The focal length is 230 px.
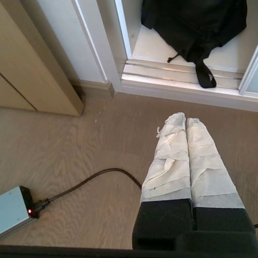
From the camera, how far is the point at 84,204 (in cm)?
72.9

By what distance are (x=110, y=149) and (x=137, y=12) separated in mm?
482

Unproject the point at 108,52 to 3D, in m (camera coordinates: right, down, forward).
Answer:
(-0.056, -0.223, 0.688)

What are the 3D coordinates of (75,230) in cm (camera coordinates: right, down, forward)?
(-15.3, 29.6, 70.1)

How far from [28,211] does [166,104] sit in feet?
1.799

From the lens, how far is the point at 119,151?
2.572 ft

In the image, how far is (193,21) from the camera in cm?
79.5

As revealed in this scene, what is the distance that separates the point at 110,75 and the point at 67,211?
0.452m

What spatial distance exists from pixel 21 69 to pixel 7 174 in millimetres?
370

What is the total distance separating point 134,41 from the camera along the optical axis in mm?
853

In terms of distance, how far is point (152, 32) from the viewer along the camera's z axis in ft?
2.903

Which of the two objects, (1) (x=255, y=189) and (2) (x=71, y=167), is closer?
(1) (x=255, y=189)

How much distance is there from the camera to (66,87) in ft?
2.330

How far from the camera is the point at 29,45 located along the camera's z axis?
0.535 metres

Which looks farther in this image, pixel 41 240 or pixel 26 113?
pixel 26 113

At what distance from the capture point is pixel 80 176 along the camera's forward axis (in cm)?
76.8

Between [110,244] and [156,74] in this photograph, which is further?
[156,74]
